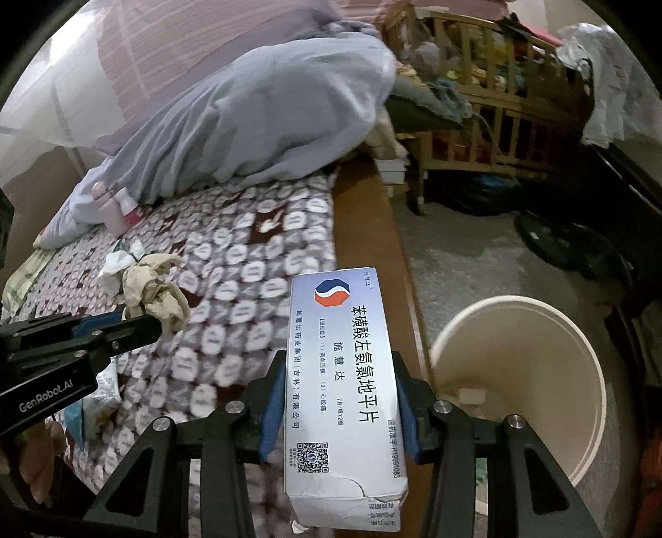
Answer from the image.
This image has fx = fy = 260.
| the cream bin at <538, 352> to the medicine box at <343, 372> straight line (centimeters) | 36.0 |
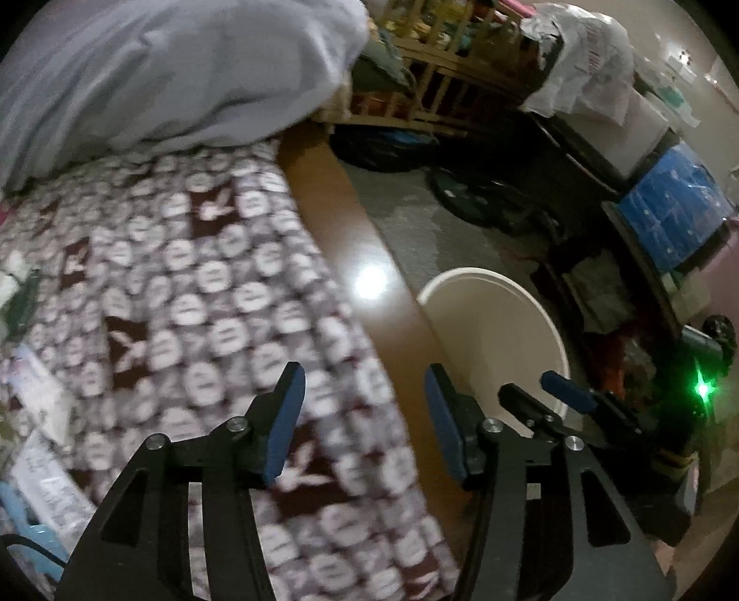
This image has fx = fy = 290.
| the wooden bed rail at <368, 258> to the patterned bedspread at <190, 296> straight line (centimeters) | 14.6 |
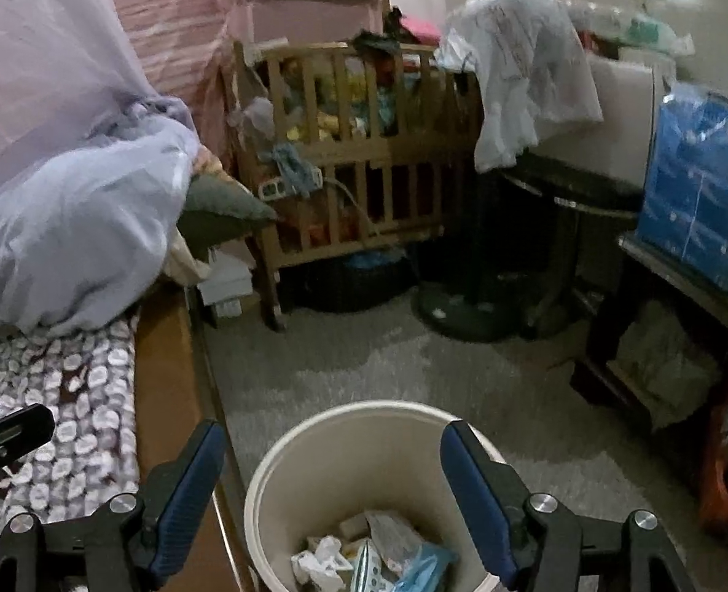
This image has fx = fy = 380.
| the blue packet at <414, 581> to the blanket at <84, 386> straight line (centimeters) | 45.6 |
